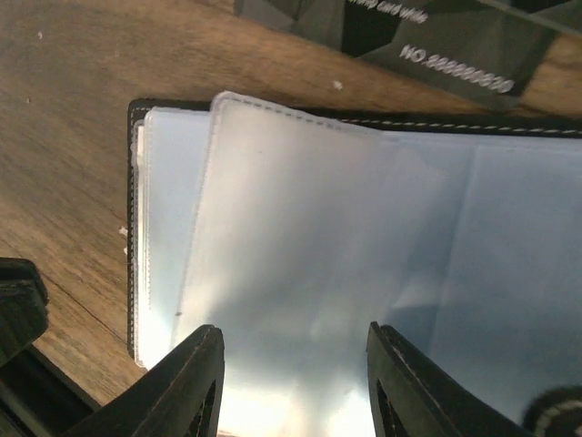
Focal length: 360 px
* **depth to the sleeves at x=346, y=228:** 0.099 m.
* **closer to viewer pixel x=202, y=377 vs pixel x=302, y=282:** Pixel x=202, y=377.
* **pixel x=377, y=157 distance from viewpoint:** 0.094 m.
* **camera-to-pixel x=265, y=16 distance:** 0.106 m.
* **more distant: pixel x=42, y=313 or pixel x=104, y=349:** Pixel x=104, y=349.
